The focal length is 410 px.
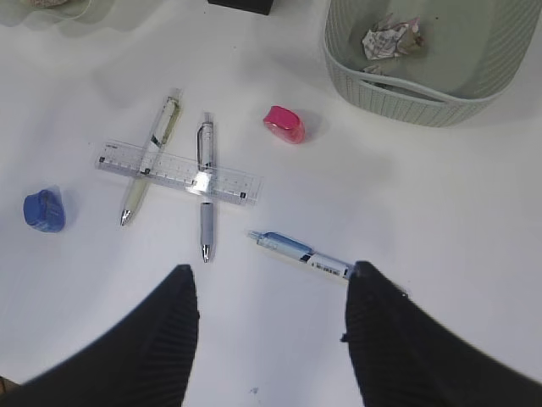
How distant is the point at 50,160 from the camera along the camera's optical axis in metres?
0.440

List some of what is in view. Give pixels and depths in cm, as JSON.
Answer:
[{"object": "pen", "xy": [306, 257], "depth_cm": 37.1}]

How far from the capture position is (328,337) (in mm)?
361

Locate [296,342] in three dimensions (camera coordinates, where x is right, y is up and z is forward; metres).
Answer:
(0.021, -0.135, 0.364)

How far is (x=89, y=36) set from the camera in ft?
1.541

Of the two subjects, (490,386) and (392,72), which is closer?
(490,386)

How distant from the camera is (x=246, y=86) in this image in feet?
1.407

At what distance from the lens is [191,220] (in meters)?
0.403

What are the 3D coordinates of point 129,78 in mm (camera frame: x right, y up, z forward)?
(-154, 118, 450)

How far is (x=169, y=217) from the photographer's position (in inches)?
16.02

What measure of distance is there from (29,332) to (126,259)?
115 mm

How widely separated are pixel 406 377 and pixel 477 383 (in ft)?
0.044

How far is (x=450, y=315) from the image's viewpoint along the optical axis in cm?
35.2

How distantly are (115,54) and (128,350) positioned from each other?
44.7cm

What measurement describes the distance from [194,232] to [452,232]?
0.774 feet

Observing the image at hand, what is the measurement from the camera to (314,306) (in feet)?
1.211

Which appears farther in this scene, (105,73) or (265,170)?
(105,73)

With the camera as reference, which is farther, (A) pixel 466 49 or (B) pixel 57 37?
(B) pixel 57 37
